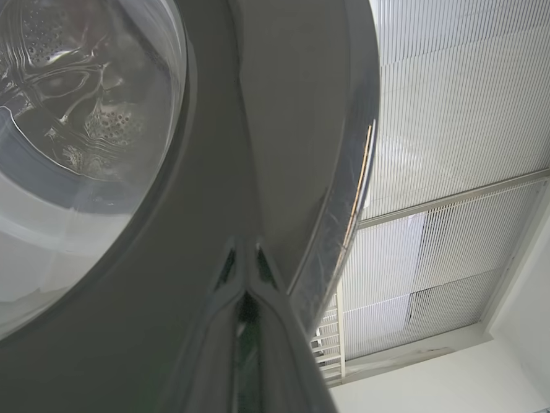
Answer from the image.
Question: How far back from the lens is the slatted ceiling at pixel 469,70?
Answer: Approximately 151 cm.

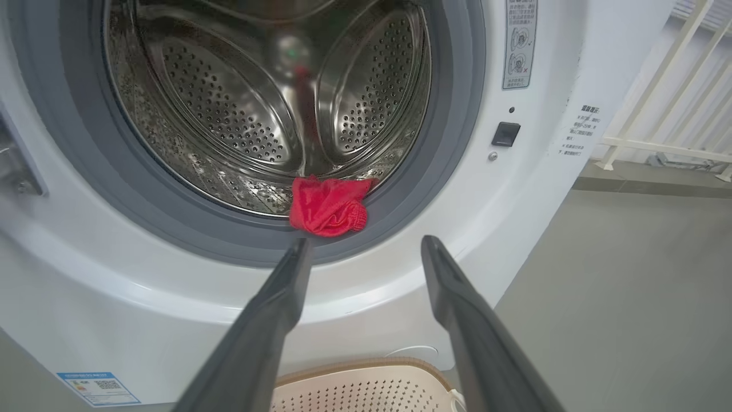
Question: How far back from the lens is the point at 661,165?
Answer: Approximately 140 cm.

